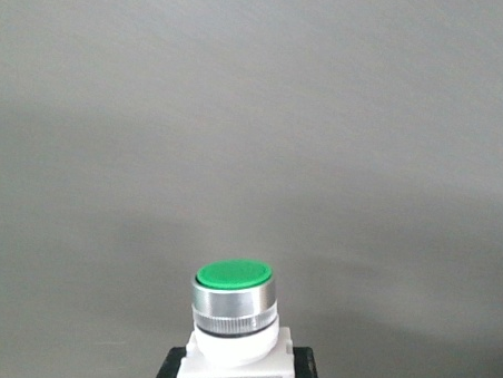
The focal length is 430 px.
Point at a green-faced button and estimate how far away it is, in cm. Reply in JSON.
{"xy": [239, 273], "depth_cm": 14.2}
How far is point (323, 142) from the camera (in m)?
0.21
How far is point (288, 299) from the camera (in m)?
0.23
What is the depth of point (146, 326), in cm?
24.8
